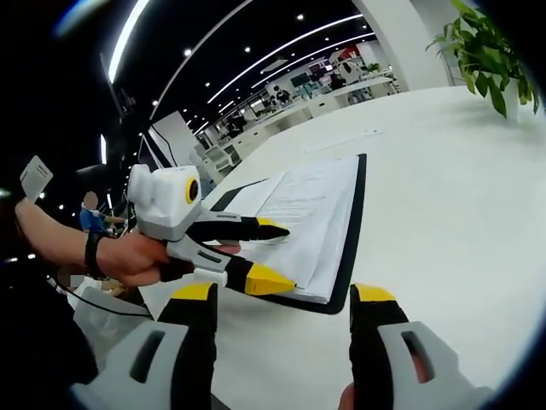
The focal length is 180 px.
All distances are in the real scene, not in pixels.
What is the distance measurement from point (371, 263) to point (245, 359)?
16.8 cm

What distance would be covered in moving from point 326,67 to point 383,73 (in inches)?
62.41

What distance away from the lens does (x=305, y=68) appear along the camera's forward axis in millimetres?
4608

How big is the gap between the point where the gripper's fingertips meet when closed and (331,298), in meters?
0.062

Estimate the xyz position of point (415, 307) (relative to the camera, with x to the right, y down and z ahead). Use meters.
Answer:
(0.115, 0.082, 0.103)

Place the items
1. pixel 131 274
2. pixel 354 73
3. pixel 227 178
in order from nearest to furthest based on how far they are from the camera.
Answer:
pixel 131 274, pixel 227 178, pixel 354 73

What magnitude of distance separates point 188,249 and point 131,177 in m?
0.091

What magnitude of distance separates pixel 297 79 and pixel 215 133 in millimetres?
3083

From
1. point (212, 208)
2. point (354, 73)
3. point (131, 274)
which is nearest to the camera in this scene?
point (131, 274)

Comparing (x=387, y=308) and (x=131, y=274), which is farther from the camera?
(x=131, y=274)

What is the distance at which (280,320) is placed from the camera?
0.539ft

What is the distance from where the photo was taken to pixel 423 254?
133mm

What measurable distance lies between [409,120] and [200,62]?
4.481 meters

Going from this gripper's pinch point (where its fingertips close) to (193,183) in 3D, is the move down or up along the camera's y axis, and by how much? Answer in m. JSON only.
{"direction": "up", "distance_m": 0.089}

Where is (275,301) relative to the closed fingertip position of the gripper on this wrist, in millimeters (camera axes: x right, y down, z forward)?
(-8, 44, 61)

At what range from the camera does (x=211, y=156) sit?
3.300m

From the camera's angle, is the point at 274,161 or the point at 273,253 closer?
the point at 273,253

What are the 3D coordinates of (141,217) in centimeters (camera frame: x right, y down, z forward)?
(-14.3, 0.8, 14.6)

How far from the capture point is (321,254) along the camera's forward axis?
19.4 cm

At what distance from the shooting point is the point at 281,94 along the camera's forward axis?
4.876 meters

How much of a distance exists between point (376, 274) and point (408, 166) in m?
0.199

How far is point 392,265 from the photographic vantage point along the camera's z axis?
148mm

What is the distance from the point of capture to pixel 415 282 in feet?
0.391

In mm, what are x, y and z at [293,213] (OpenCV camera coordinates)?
(23, 7, 289)

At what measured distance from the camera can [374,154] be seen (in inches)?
12.86

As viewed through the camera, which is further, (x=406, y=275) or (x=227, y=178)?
(x=227, y=178)

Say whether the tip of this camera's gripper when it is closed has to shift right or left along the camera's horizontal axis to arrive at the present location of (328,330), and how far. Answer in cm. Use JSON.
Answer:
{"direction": "right", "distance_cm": 4.0}
